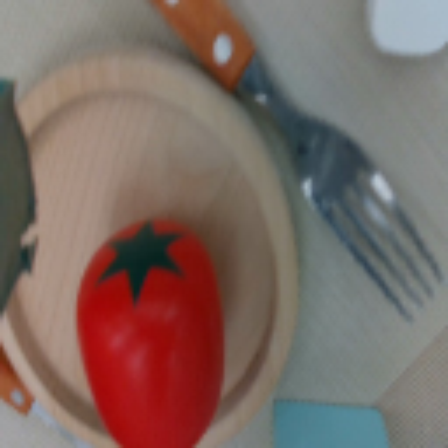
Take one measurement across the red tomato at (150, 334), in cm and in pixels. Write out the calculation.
Physical size ≈ 4.9 cm
Edges: (78, 334), (222, 334)
Apparent size = 222 - 78 = 144 px
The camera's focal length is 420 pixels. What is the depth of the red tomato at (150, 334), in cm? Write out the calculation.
Depth = focal length * physical size / apparent size = 420 * 4.9 / 144 = 14.3 cm
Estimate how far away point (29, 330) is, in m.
0.191
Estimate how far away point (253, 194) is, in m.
0.166
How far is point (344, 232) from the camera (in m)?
0.175
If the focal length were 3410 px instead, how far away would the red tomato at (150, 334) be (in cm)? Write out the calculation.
Depth = focal length * physical size / apparent size = 3410 * 4.9 / 144 = 116.0 cm
